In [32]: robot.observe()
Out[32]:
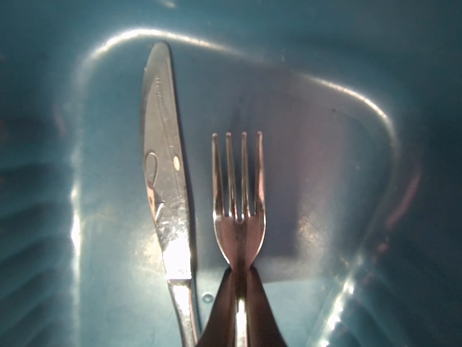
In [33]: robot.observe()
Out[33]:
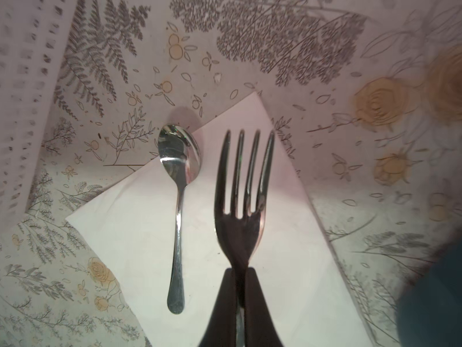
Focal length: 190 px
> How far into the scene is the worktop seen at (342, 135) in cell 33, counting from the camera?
4.8 inches
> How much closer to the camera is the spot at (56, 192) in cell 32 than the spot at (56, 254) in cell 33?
5.5 inches
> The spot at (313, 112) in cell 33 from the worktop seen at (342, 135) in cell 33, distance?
0.9 inches
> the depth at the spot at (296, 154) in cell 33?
5.2 inches
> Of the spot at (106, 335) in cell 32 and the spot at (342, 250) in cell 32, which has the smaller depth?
the spot at (342, 250) in cell 32
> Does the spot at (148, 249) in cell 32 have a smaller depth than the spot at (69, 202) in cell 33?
yes
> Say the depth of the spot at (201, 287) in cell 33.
7.0 inches
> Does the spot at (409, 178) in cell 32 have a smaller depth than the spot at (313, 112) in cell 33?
yes
